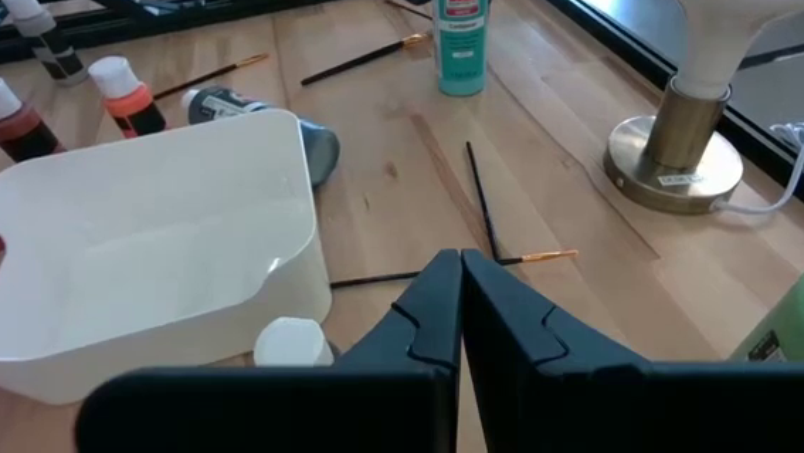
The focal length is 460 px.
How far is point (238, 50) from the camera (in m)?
0.55
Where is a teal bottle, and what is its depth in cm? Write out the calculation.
Position in the image: (462, 17)
Endpoints: (434, 19), (487, 19)
Size in the image = 487 - 434 = 53 px
Actual size: about 4.6 cm
Depth = focal length * actual size / size in the image = 460 * 4.6 / 53 = 39.9 cm
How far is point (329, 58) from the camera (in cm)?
52.7
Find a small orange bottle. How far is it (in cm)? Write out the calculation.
Position in the image: (129, 102)
Endpoints: (105, 108), (147, 87)
Size in the image = sqrt((147 - 105)^2 + (108 - 87)^2) = 47 px
Actual size: about 3.4 cm
Depth = focal length * actual size / size in the image = 460 * 3.4 / 47 = 33.3 cm
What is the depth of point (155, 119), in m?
0.38
